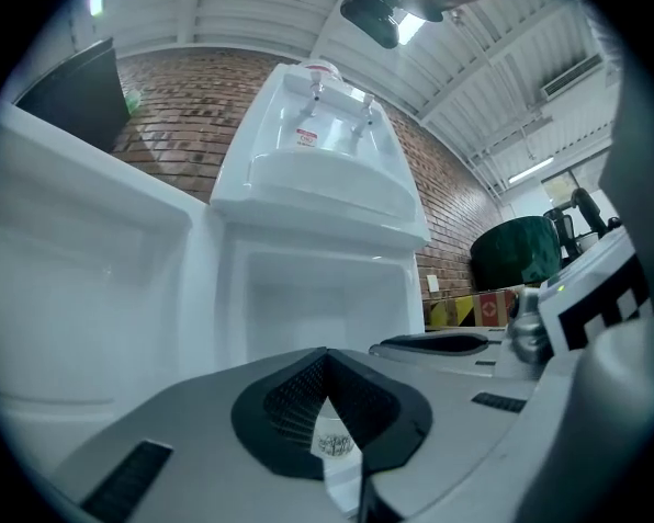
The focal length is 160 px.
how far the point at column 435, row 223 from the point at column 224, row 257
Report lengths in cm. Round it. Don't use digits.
one hundred twenty-two centimetres

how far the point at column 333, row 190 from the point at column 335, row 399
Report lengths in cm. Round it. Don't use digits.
eighteen centimetres

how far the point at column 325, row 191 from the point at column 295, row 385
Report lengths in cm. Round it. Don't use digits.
seventeen centimetres

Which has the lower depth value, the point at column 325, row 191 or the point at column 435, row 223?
the point at column 325, row 191

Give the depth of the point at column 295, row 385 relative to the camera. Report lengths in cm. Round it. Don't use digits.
seven centimetres

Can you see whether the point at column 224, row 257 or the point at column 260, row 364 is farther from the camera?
the point at column 224, row 257

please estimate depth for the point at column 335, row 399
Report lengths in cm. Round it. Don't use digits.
nine centimetres

